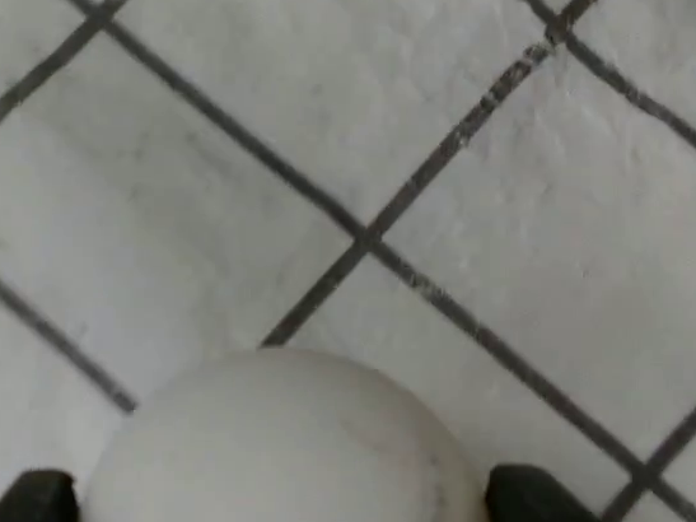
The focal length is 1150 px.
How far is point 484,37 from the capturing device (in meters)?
0.16

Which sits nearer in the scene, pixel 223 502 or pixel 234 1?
pixel 223 502

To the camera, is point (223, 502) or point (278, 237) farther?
point (278, 237)

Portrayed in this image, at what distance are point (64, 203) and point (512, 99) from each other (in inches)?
2.44

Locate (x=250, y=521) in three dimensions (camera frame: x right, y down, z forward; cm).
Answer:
(-0.9, 2.3, 10.2)

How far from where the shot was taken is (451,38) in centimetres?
15.9

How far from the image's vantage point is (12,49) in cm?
15.3

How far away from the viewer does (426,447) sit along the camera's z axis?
11.2 centimetres

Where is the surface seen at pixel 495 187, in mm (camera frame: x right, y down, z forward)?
(20, -10, 157)

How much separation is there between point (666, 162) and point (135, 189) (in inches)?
2.80

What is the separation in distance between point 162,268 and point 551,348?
52 millimetres

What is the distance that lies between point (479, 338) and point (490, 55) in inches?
1.51

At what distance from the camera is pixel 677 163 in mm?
160

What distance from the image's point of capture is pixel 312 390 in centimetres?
11.3

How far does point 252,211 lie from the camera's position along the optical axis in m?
0.15

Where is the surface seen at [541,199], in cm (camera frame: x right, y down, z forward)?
(2.6, -0.8, 15.7)

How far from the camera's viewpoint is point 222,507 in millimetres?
103

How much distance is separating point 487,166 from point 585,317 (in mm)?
24

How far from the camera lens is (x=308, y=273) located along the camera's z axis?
15.3cm

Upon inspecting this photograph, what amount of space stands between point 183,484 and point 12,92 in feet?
0.23
